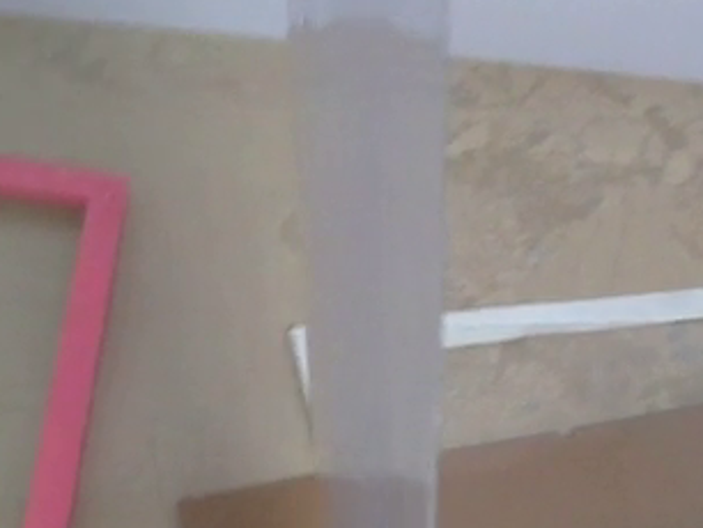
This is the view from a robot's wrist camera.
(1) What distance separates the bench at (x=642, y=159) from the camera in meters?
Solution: Around 0.708 m.
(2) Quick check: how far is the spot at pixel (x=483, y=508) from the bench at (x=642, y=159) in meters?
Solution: Approximately 0.337 m.
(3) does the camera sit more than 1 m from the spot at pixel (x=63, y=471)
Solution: No.
